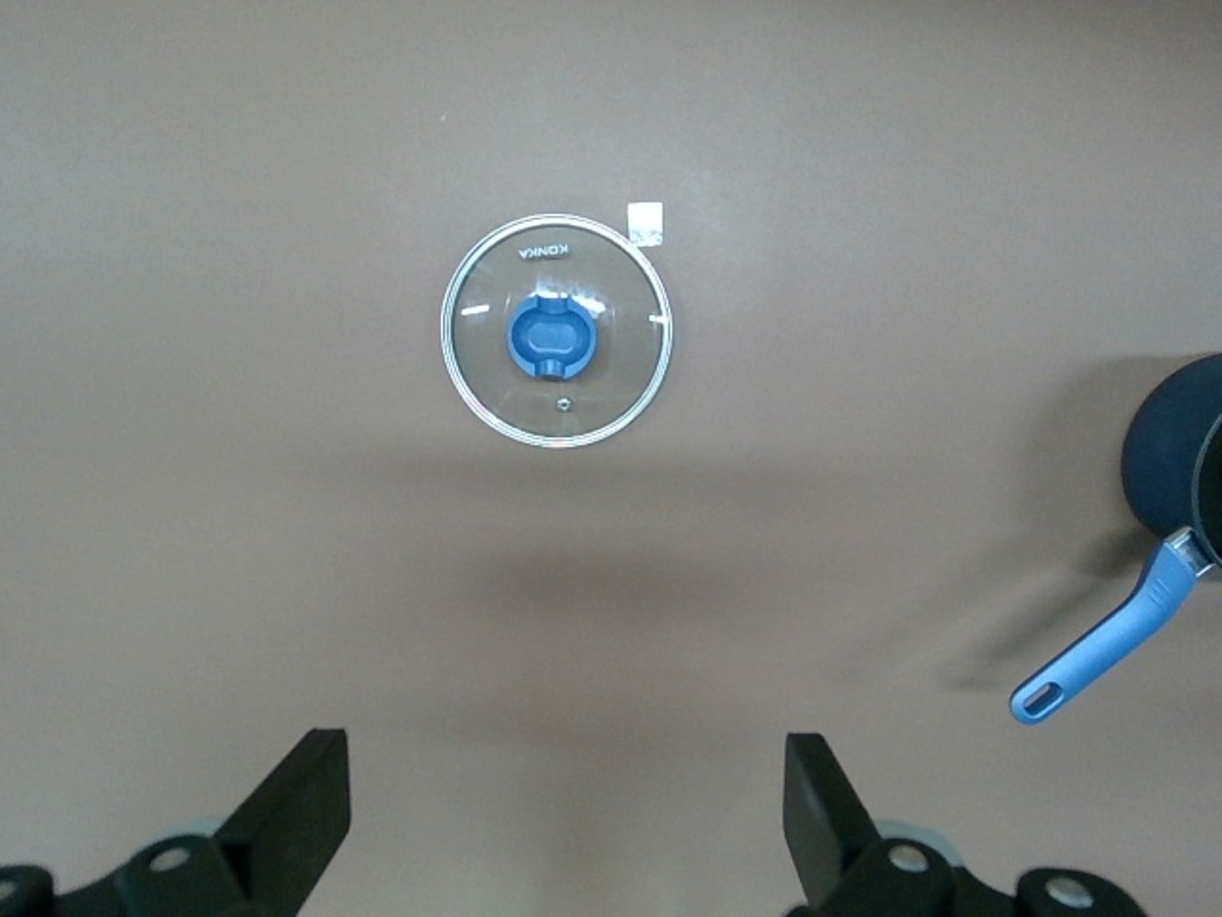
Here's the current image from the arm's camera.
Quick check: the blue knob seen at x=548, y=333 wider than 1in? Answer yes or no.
Yes.
